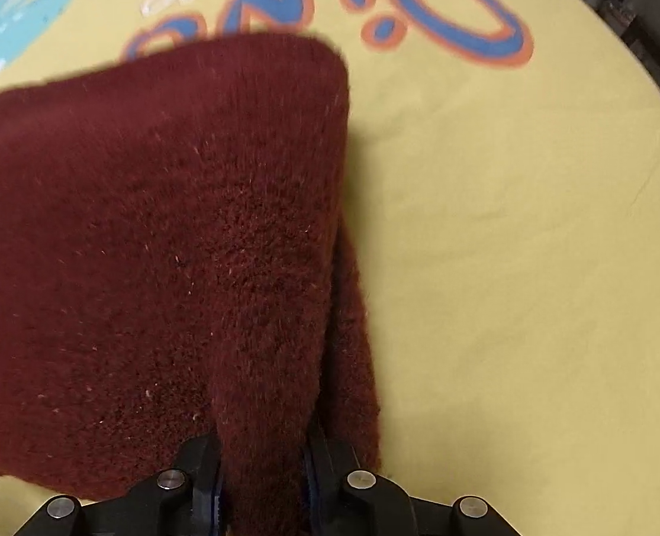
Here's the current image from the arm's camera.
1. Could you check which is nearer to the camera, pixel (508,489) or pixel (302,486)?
pixel (302,486)
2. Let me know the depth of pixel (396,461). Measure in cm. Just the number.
16
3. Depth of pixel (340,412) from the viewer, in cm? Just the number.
13
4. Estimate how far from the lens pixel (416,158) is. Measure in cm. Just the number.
20
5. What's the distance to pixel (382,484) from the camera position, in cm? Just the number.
7
